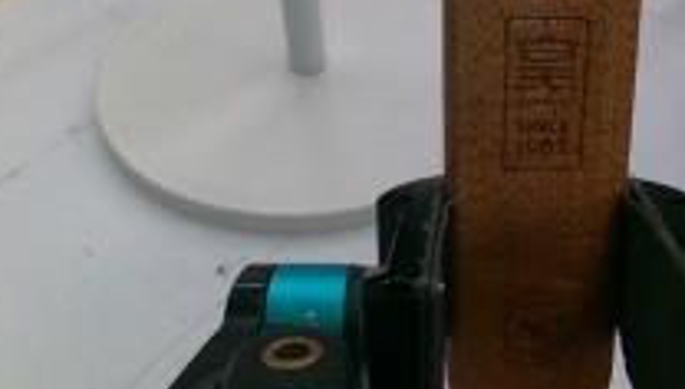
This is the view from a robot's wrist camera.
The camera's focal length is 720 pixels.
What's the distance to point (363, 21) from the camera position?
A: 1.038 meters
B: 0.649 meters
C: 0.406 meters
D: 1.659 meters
C
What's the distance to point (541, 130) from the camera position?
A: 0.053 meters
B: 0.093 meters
B
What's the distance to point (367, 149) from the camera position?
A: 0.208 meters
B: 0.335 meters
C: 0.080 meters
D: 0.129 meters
B
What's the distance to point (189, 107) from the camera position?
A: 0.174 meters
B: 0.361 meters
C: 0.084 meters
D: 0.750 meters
B
